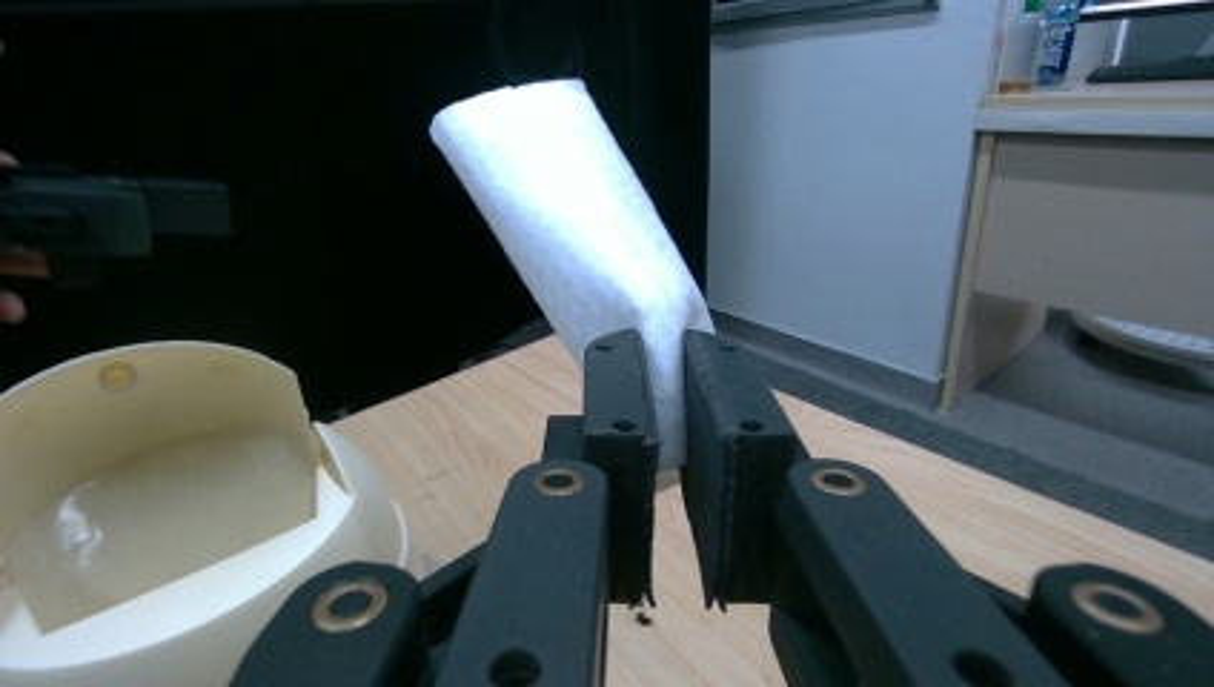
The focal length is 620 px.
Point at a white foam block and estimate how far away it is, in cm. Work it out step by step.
Pixel: (525, 138)
Opposite edges: (496, 93), (681, 385)
Size in the image = sqrt((681 - 496)^2 + (385 - 93)^2) = 346 px
Actual size ≈ 5.9 cm
Depth = focal length * actual size / size in the image = 620 * 5.9 / 346 = 10.6 cm
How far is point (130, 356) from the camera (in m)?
0.190
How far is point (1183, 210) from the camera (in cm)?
107.1
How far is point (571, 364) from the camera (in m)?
0.641
